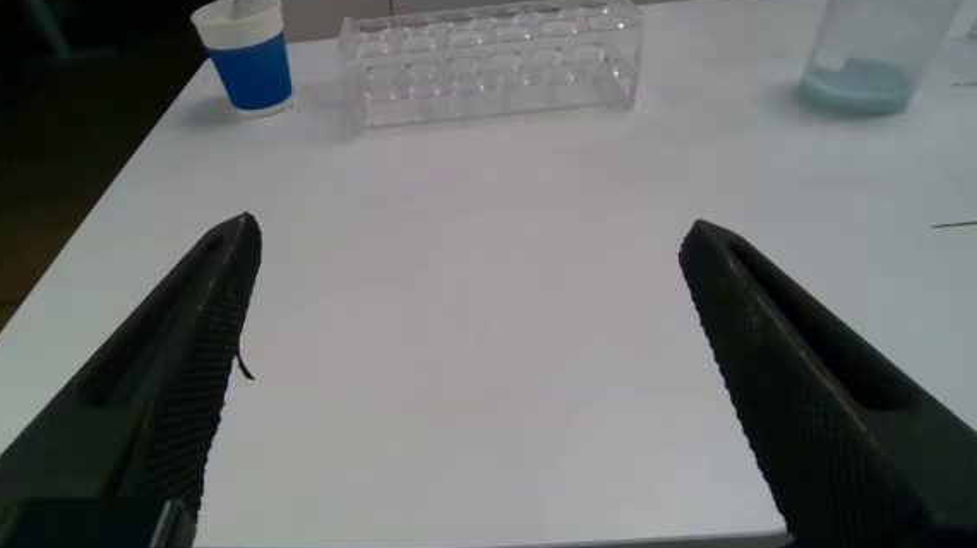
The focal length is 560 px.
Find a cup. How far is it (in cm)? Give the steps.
Position in the image: (244, 41)
Edges: (238, 19), (249, 115)
Size in pixels = sqrt((249 - 238)**2 + (115 - 19)**2) = 97 px
Physical size ~ 8.6 cm
Distance = focal length * physical size / size in pixels = 560 * 8.6 / 97 = 49.6 cm
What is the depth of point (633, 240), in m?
0.337
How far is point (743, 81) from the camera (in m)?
0.473
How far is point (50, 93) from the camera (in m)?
2.745
